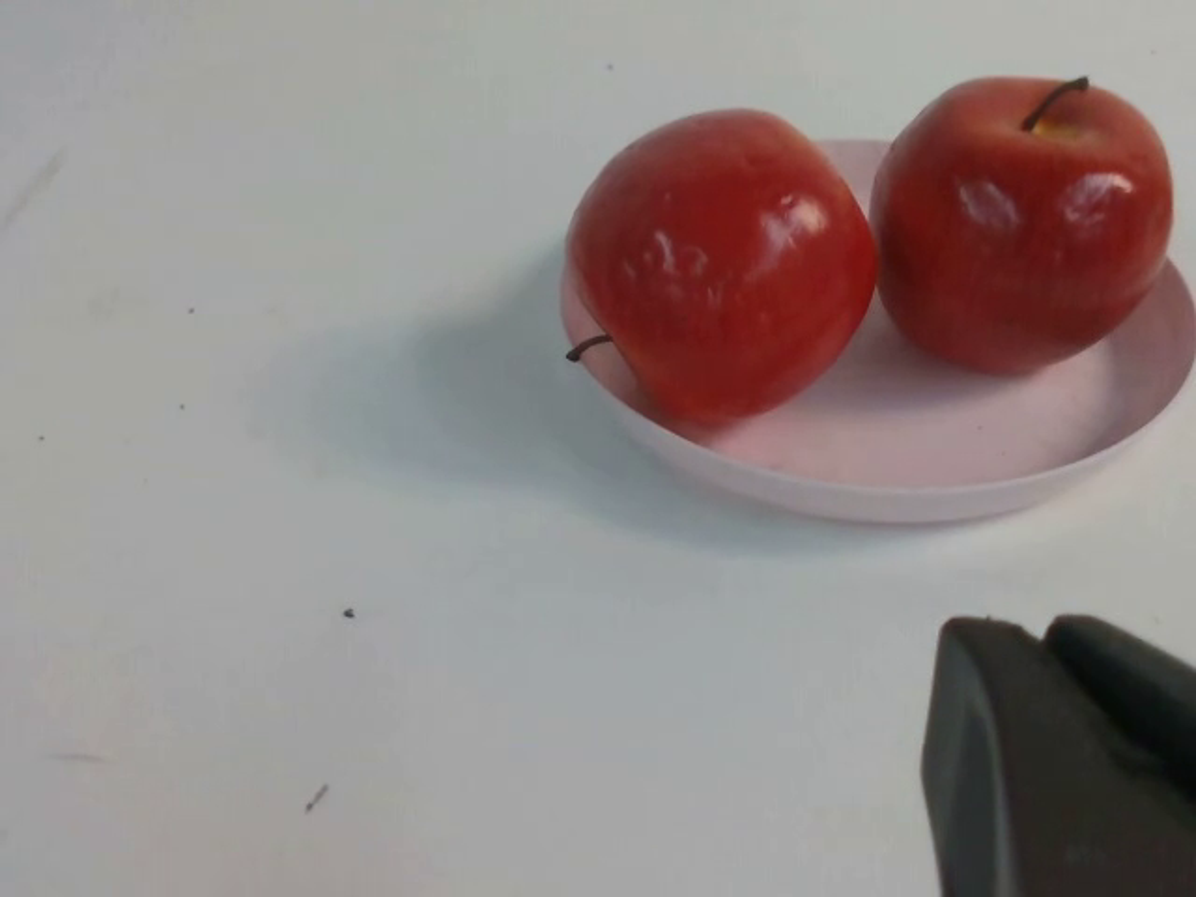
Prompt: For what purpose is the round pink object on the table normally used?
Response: It is normally used for holding or serving food.

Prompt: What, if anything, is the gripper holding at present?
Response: The gripper is not holding anything.

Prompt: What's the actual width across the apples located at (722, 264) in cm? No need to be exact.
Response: About 7 centimeters

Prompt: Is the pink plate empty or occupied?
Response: Occupied

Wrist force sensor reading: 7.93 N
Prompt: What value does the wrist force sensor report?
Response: 7.93 N

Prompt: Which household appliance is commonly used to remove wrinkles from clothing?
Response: A clothes iron

